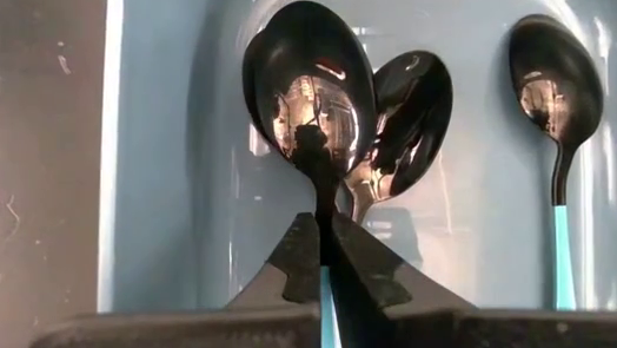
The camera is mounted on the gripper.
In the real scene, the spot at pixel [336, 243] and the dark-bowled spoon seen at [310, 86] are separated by 0.05 m, point to point.
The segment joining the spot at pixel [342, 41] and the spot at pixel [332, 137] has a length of 0.03 m.
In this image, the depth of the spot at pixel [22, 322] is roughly 0.14 m.
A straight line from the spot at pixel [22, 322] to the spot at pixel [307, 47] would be 0.14 m long.
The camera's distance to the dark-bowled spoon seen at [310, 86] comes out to 0.11 m.
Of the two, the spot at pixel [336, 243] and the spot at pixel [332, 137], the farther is the spot at pixel [332, 137].
